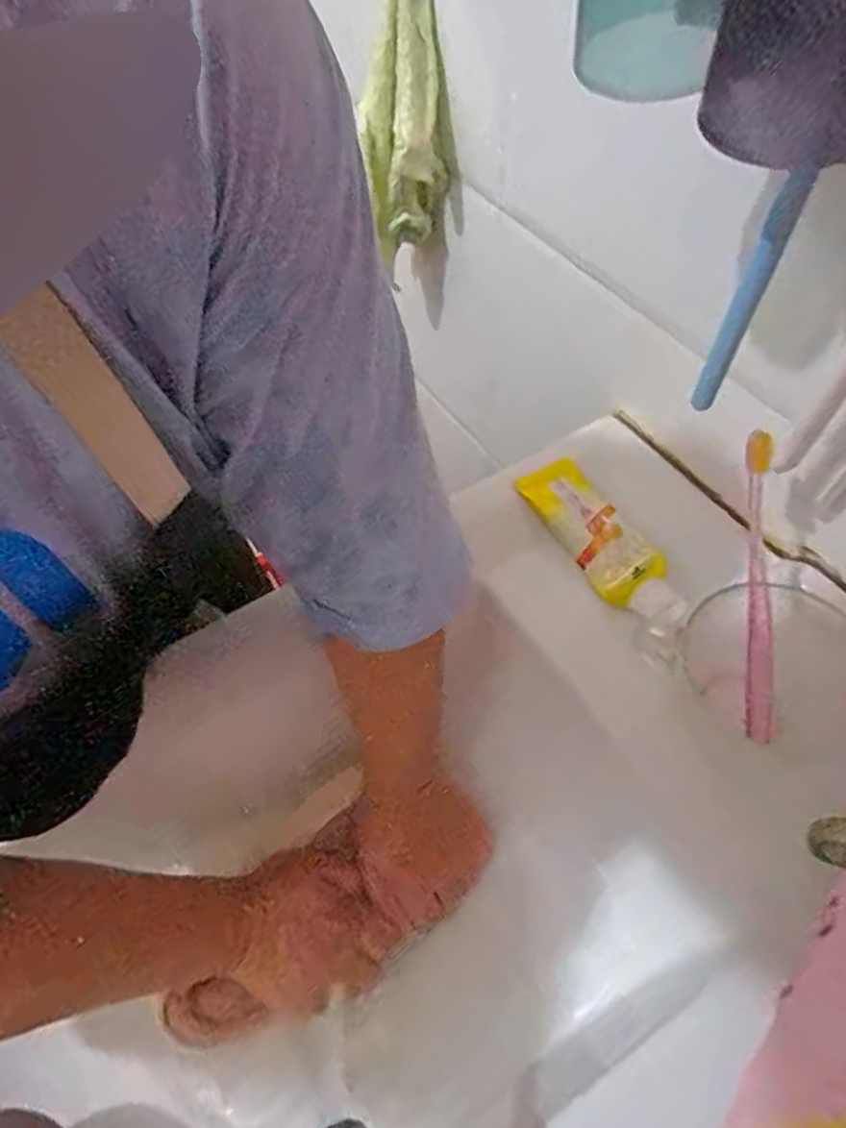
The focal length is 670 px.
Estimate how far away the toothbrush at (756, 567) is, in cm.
38.9
